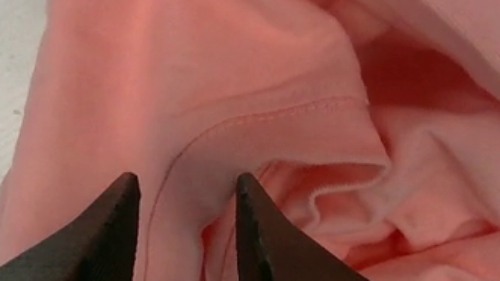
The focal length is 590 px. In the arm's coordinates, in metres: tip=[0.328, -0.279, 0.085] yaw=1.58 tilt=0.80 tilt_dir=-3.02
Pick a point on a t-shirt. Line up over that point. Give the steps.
T-shirt: at (325, 53)
Spot straight below the gripper: (191, 200)
Error right in the image ~ 0.036 m
Error up in the image ~ 0.041 m
Image right, in the arm's axes = (cos(yaw), sin(yaw)) = (cos(1.58), sin(1.58)) = (-0.009, 1.000)
Image up, in the arm's axes = (-sin(yaw), cos(yaw)) = (-1.000, -0.009)
Move = error right * image right + error up * image up = 0.036 * (-0.009, 1.000) + 0.041 * (-1.000, -0.009) = (-0.041, 0.036) m
New position = tip + move = (0.328, -0.279) + (-0.041, 0.036) = (0.287, -0.243) m
Distance to move = sqrt((-0.041)**2 + 0.036**2) = 0.055 m
Lined up before moving (within 0.02 m)? 0.055 >= 0.02, so no
